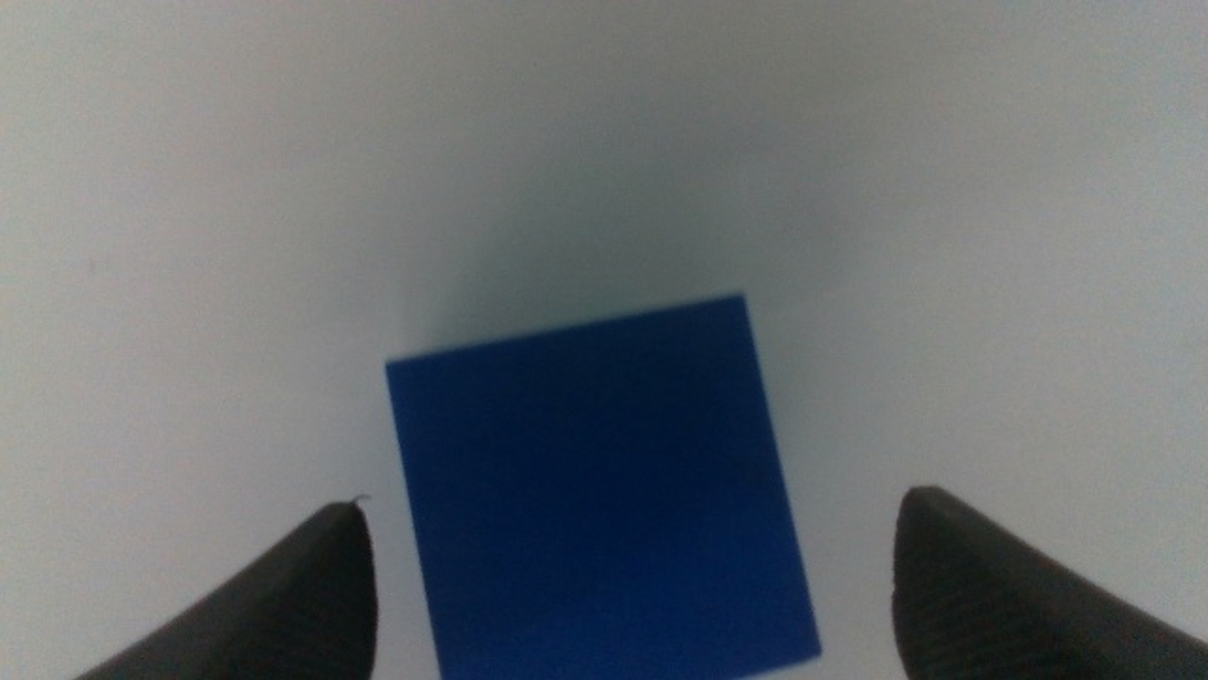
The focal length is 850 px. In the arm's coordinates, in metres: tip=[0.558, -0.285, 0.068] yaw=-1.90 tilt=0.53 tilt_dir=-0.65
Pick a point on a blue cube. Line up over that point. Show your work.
Blue cube: pixel (610, 558)
Spot straight below the gripper: (613, 535)
Offset right in the picture: about -0.001 m
Offset up in the picture: about -0.003 m
Picture right, in the arm's axes = (cos(yaw), sin(yaw)) = (cos(-1.90), sin(-1.90)) = (-0.323, -0.946)
Picture up, in the arm's axes = (-sin(yaw), cos(yaw)) = (0.946, -0.323)
Move = offset right * picture right + offset up * picture up = -0.001 * (-0.323, -0.946) + (-0.003) * (0.946, -0.323) = (-0.003, 0.002) m
Target = tip + move = (0.558, -0.285) + (-0.003, 0.002) = (0.555, -0.283) m
Length of the move = sqrt((-0.003)^2 + 0.002^2) = 0.004 m
Already lined up (within 0.02 m)? 0.004 < 0.02, so yes
